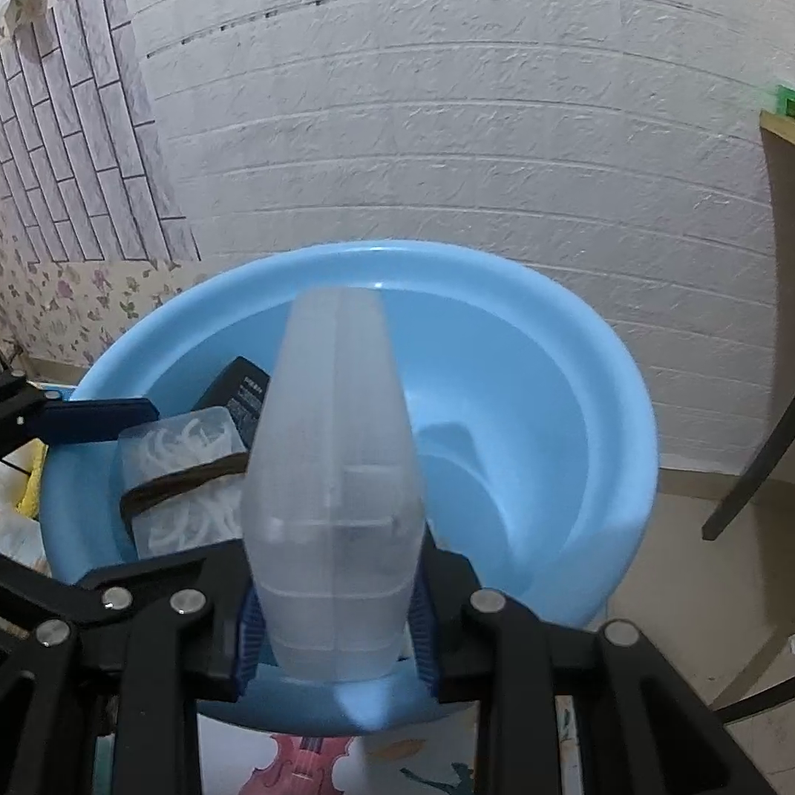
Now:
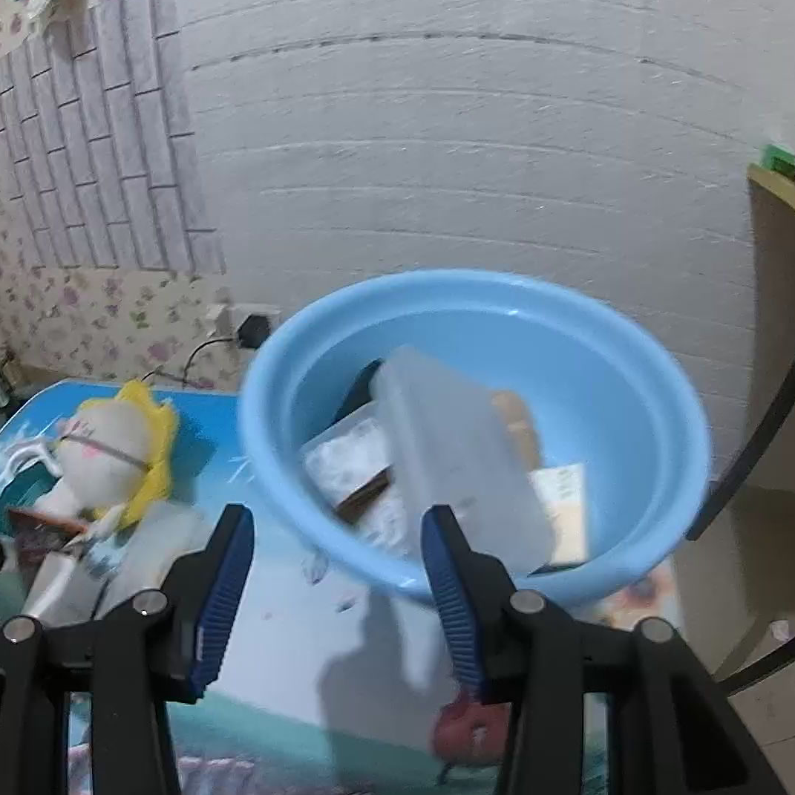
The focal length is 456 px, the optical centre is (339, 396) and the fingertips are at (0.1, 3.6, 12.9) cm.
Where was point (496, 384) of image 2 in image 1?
[415, 374]
